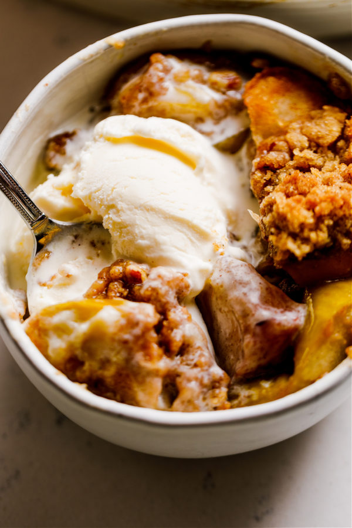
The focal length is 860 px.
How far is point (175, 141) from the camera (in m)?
0.277
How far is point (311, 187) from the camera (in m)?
0.254
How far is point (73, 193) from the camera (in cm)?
27.2
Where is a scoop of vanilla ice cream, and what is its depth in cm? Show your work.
Position in the image: (155, 192)
Endpoints: (104, 120), (209, 273)
Apparent size = sqrt((209 - 104)^2 + (273 - 120)^2) = 186 px
Physical size ≈ 5.8 cm
Depth = focal length * physical size / apparent size = 860 * 5.8 / 186 = 26.8 cm
